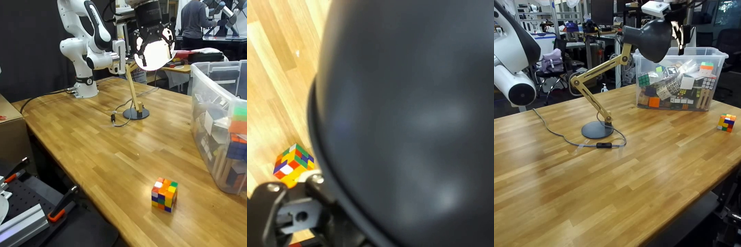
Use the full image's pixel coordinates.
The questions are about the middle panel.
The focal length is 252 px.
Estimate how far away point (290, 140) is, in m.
0.508
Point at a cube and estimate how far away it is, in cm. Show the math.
Location: (294, 164)
Endpoints: (277, 177), (307, 152)
Apparent size = √((307 − 277)² + (177 − 152)²) = 39 px
Real size ≈ 7.5 cm
Depth = focal length × real size / apparent size = 252 × 7.5 / 39 = 48.5 cm
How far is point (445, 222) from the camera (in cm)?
7.0
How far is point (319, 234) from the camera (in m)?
0.112
